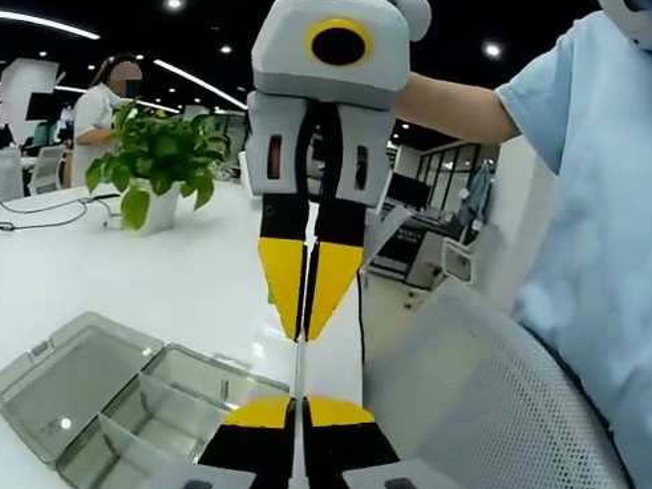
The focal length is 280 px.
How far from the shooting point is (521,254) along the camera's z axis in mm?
1597

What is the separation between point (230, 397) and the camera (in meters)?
0.211

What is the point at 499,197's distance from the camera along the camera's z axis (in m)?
2.211

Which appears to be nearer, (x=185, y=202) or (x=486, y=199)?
(x=185, y=202)

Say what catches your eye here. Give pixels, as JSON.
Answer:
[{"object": "white mesh chair", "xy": [502, 448]}]

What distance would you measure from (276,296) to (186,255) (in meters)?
0.458

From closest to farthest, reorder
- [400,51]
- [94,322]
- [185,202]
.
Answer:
1. [400,51]
2. [94,322]
3. [185,202]

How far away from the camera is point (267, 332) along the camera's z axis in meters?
0.349

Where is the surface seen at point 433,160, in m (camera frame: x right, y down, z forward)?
(2.300, -1.816, 5.488)

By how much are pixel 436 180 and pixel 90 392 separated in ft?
18.993

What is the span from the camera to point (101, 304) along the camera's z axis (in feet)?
0.909

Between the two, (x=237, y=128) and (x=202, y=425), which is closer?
(x=202, y=425)

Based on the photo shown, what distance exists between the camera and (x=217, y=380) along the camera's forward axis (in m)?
0.208

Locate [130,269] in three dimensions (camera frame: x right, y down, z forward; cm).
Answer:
(-32.7, 3.4, 38.9)

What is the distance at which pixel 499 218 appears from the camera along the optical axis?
210.7cm

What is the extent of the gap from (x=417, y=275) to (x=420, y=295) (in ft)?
0.959

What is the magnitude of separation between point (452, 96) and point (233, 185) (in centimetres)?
162.2

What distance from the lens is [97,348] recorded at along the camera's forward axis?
0.186 metres
